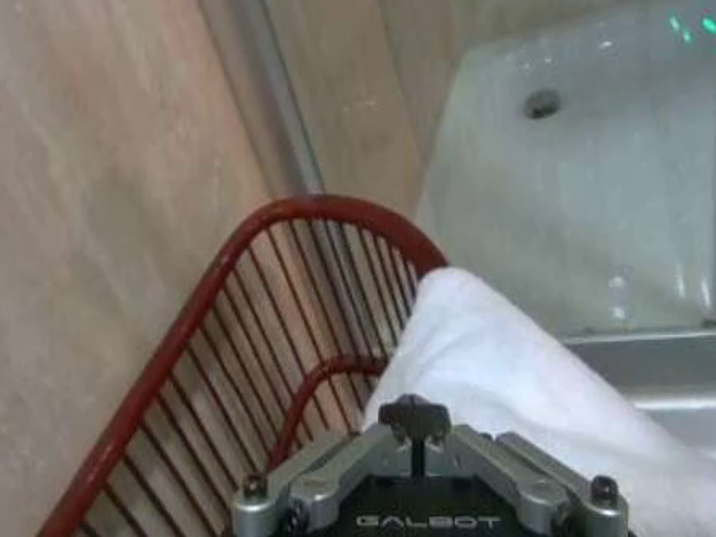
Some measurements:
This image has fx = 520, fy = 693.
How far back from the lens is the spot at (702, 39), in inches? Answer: 13.1 in.
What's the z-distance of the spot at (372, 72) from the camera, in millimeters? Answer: 426 mm.
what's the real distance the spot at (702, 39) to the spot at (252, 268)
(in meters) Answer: 0.356 m.
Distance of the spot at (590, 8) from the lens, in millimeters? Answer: 352 mm.
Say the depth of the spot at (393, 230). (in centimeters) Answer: 33.5 cm.
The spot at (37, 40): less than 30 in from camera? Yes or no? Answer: Yes.
